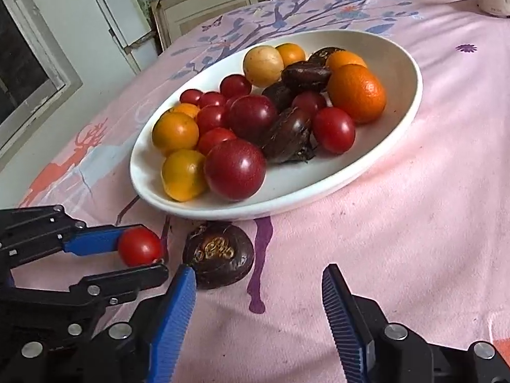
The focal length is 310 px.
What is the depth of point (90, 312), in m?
0.136
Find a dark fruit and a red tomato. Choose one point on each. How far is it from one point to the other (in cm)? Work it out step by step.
Dark fruit: at (219, 251), depth ≈ 17.6 cm
Red tomato: at (332, 127), depth ≈ 19.9 cm
Difference in the image plane ≈ 10.4 cm
Depth difference = 19.9 - 17.6 = 2.3 cm
Distance = √(difference in the image plane² + depth difference²) = √(10.4² + 2.3²) = 10.7 cm
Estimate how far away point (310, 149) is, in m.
0.218
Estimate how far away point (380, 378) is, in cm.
6.5
